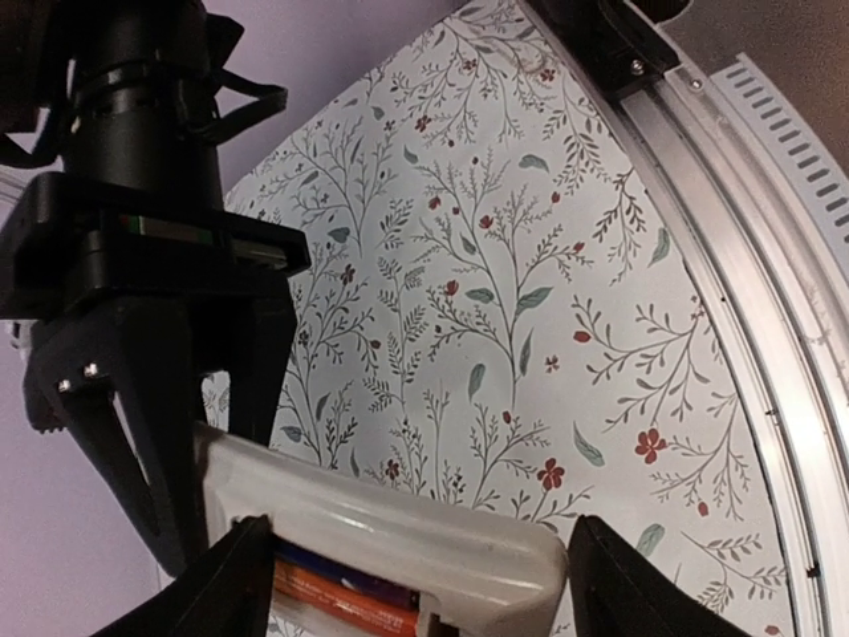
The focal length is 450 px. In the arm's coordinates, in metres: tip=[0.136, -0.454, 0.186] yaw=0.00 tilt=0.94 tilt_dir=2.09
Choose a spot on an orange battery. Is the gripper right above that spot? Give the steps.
Orange battery: at (378, 617)
Going straight down, the gripper lands at: (422, 546)
Error right in the image ~ -0.007 m
Error up in the image ~ -0.018 m
Image right, in the arm's axes = (cos(yaw), sin(yaw)) = (cos(0.00), sin(0.00)) = (1.000, 0.000)
Image up, in the arm's axes = (-sin(yaw), cos(yaw)) = (0.000, 1.000)
Move = error right * image right + error up * image up = -0.007 * (1.000, 0.000) + (-0.018) * (0.000, 1.000) = (-0.007, -0.018) m
Target = tip + move = (0.136, -0.454) + (-0.007, -0.018) = (0.129, -0.472) m
Length of the move = sqrt((-0.007)**2 + (-0.018)**2) = 0.019 m
Lined up (within 0.02 m)? 0.019 < 0.02, so yes
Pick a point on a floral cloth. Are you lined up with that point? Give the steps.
Floral cloth: at (508, 352)
Going straight down, the gripper lands at: (422, 546)
Error right in the image ~ -0.054 m (measured parallel to the ground, though from here the point appears right of the landing spot)
Error up in the image ~ 0.093 m
Image right, in the arm's axes = (cos(yaw), sin(yaw)) = (cos(0.00), sin(0.00)) = (1.000, 0.000)
Image up, in the arm's axes = (-sin(yaw), cos(yaw)) = (0.000, 1.000)
Move = error right * image right + error up * image up = -0.054 * (1.000, 0.000) + 0.093 * (0.000, 1.000) = (-0.054, 0.093) m
Target = tip + move = (0.136, -0.454) + (-0.054, 0.093) = (0.082, -0.361) m
Length of the move = sqrt((-0.054)**2 + 0.093**2) = 0.108 m
Lined up (within 0.02 m)? 0.108 >= 0.02, so no
